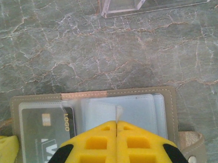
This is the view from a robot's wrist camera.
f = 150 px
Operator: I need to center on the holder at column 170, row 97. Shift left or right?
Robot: right
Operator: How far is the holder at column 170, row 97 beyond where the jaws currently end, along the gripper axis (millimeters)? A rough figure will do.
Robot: 37 mm
